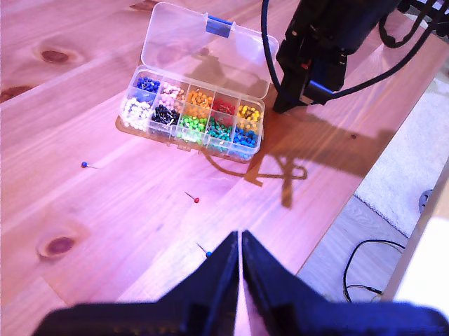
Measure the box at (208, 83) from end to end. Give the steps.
Physical size ≈ 12.7 cm
Edge pixels: (141, 65), (262, 98)
Size in pixels = √((262 − 141)² + (98 − 65)²) = 125 px
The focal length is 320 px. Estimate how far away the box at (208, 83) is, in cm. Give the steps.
Depth = focal length × physical size / size in pixels = 320 × 12.7 / 125 = 32.5 cm
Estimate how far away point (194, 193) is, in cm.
26.5
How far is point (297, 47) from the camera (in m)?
0.26
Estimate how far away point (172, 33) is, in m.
0.35
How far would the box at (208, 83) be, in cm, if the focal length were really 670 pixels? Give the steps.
Depth = focal length × physical size / size in pixels = 670 × 12.7 / 125 = 68.1 cm
